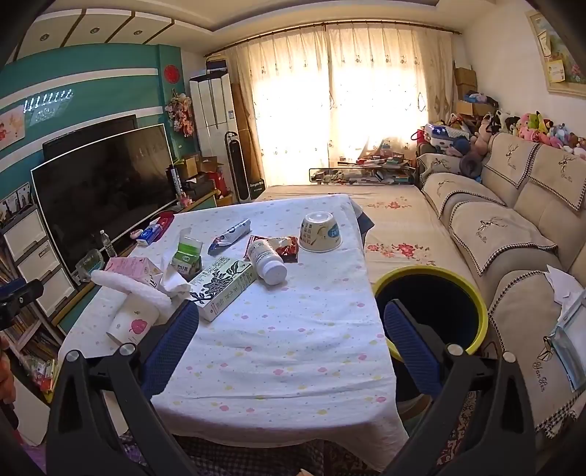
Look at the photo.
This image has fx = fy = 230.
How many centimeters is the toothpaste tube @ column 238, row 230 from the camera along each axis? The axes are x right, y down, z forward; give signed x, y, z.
(-11.9, -2.1, 50.8)
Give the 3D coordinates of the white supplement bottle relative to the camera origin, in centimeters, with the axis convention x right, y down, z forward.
(-3.3, 4.2, 34.7)
